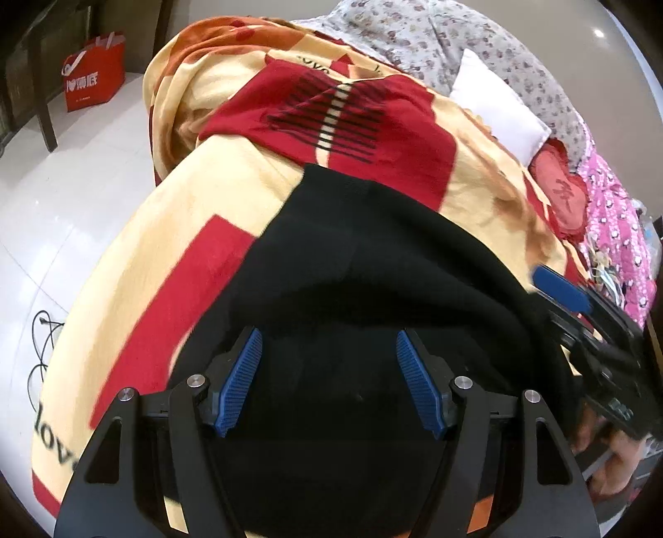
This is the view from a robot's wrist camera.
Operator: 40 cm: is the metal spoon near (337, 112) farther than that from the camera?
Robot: This photo doesn't show any metal spoon.
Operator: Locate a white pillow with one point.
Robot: (497, 112)
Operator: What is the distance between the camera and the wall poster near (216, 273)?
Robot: I don't see a wall poster.
